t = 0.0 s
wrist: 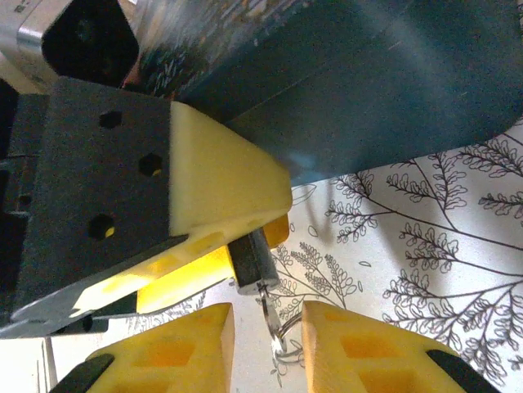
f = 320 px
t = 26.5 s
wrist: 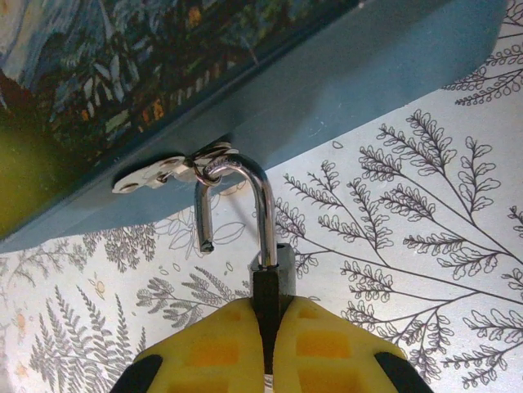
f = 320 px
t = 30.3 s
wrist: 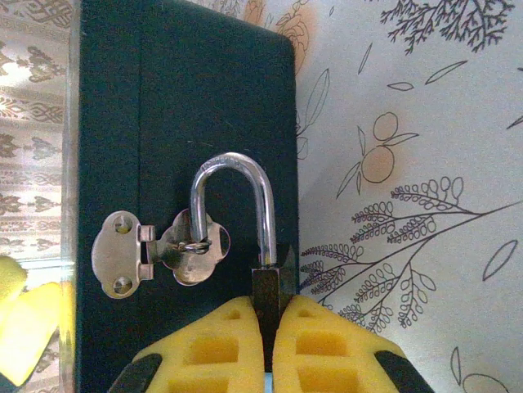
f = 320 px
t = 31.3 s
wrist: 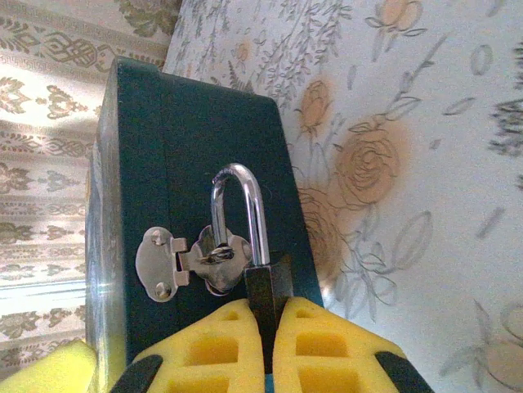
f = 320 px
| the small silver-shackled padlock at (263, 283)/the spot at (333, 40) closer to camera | The small silver-shackled padlock at (263, 283). |
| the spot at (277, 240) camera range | 12.5 centimeters. |
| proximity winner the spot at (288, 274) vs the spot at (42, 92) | The spot at (288, 274). |
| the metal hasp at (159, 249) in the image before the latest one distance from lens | 9.2 centimeters. |
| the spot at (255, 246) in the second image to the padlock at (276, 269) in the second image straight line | 5.5 centimeters. |
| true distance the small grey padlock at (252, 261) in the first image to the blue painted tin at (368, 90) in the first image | 5.3 centimeters. |
